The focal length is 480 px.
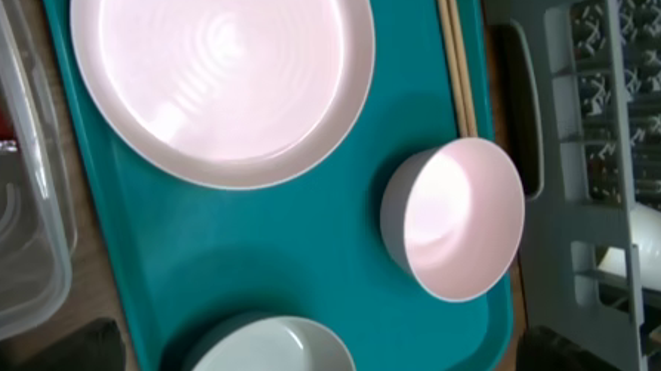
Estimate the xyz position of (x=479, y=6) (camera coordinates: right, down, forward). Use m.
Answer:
(0.126, -0.151, 0.402)

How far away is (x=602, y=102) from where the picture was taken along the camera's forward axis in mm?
356

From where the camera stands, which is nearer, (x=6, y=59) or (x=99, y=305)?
(x=6, y=59)

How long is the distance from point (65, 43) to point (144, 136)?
63 mm

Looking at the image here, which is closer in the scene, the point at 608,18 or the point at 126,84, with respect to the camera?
the point at 126,84

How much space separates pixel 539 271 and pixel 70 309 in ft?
1.251

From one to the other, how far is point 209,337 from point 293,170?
0.118 metres

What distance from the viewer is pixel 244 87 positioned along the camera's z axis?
1.002 ft

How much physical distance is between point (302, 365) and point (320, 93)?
7.56 inches

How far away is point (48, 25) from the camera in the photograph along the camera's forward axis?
0.251 m

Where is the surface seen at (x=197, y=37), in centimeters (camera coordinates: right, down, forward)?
(-8.1, -9.0, 28.7)

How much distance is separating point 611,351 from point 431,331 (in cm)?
15.2

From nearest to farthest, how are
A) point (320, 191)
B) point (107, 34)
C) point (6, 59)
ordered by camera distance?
point (6, 59) → point (107, 34) → point (320, 191)

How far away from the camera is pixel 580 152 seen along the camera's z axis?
1.257 ft

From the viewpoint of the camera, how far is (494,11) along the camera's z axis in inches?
15.69

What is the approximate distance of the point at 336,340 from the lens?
30.7cm

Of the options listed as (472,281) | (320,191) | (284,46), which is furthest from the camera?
(472,281)

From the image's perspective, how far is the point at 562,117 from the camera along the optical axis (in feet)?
1.253

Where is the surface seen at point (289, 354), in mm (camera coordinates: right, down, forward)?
(-29, 118, 338)

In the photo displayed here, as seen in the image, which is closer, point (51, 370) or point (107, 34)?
point (51, 370)

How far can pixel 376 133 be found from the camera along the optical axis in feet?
1.185

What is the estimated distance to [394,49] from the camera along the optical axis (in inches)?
14.17

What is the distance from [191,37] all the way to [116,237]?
0.413ft
